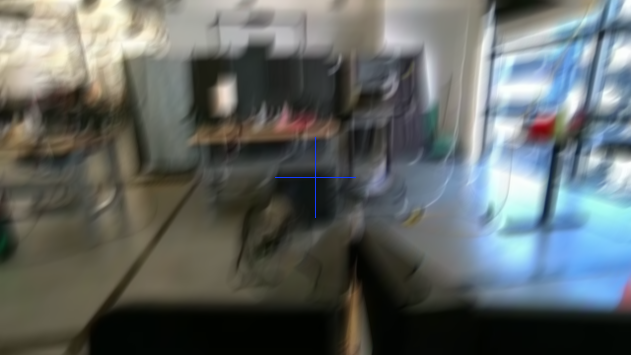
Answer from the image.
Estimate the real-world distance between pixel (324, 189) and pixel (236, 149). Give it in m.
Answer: 0.82m
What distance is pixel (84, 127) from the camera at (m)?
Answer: 2.65m
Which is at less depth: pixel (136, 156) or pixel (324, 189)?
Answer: pixel (324, 189)
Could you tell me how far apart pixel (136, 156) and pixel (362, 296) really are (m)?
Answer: 5.01m
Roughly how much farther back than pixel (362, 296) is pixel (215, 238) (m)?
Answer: 2.44m
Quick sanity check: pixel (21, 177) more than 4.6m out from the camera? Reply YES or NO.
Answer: NO
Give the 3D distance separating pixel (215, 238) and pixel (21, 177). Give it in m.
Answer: 1.68m
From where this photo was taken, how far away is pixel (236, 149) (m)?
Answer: 2.69m
